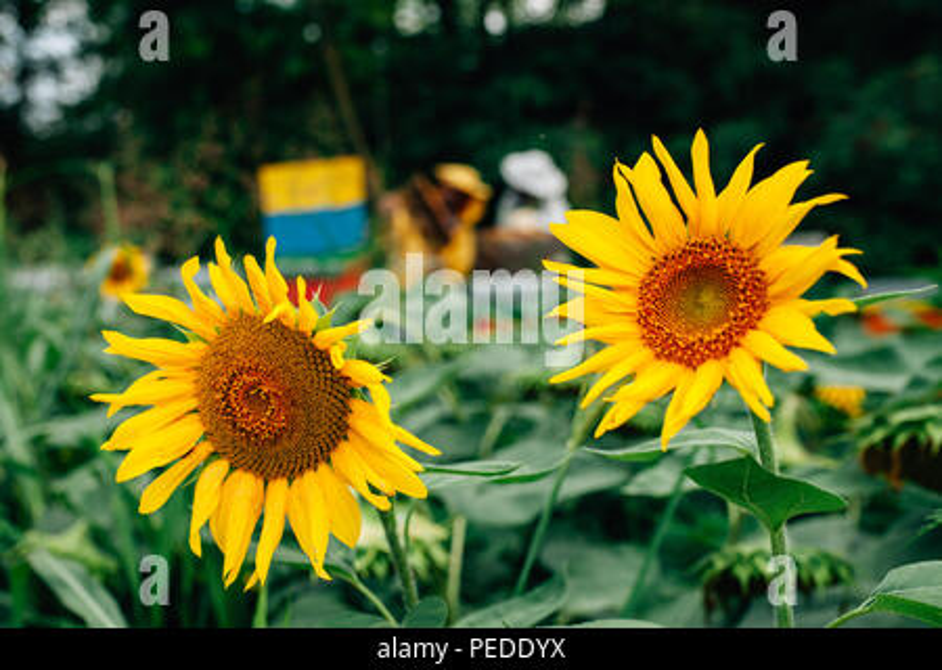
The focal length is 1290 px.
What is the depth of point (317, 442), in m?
0.703
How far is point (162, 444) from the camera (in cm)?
71.1
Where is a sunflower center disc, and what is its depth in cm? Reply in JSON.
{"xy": [271, 398], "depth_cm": 69.8}
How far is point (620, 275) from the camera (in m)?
0.700
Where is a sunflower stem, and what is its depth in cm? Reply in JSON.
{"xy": [779, 532], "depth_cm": 70.1}
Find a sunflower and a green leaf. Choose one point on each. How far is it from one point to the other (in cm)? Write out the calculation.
Sunflower: pixel (260, 415), depth: about 70.0 cm
Green leaf: pixel (681, 442), depth: about 68.5 cm
Gap in the image plane: about 22.7 cm
Depth gap = 70.0 - 68.5 = 1.5 cm
Total distance = sqrt(gap in the image plane^2 + depth gap^2) = sqrt(22.7^2 + 1.5^2) = 22.7 cm
